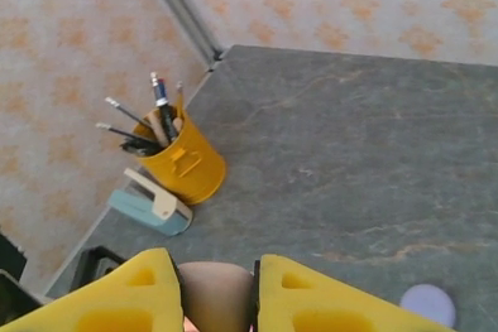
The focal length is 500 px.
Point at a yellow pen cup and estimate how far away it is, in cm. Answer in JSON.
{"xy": [187, 168], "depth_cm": 66.0}
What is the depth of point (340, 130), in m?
0.673
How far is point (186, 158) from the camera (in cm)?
65.2
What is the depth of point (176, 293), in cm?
7.4
